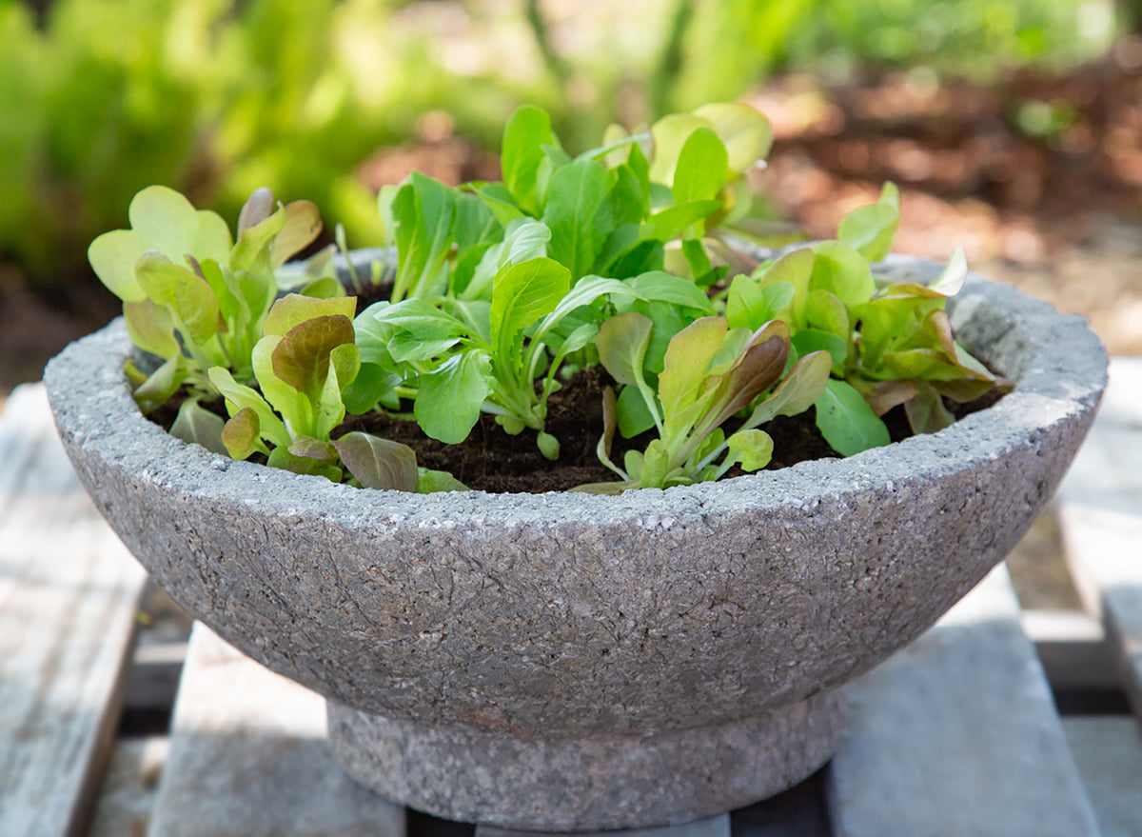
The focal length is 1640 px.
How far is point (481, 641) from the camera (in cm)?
56.1
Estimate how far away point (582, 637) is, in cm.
55.7
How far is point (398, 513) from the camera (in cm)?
54.7
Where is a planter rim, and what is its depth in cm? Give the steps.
Location: (788, 488)
Edge pixels: (68, 431), (1092, 408)
Size in the image = √((1092 - 68)² + (431 - 408)²) = 1024 px
Physical size ≈ 37.0 cm
Distance from the camera = focal length × physical size / size in the image = 1640 × 37.0 / 1024 = 59.3 cm
